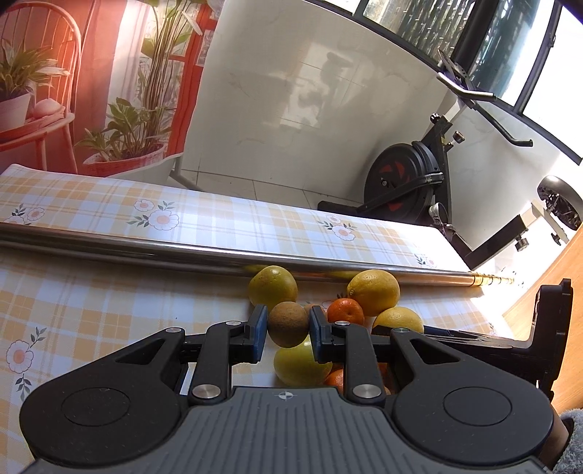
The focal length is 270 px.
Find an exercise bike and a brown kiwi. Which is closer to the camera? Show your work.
Exercise bike: pixel (405, 182), depth ~ 117.2 cm
Brown kiwi: pixel (288, 323), depth ~ 13.8 cm
Comparison: 13.8 < 117.2
Closer: brown kiwi
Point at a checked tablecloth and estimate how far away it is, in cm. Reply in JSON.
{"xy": [91, 310], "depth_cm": 19.4}
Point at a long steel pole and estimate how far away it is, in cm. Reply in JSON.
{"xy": [219, 253], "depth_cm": 26.6}
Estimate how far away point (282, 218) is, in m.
0.406
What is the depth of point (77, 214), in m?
0.262
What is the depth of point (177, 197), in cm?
36.1
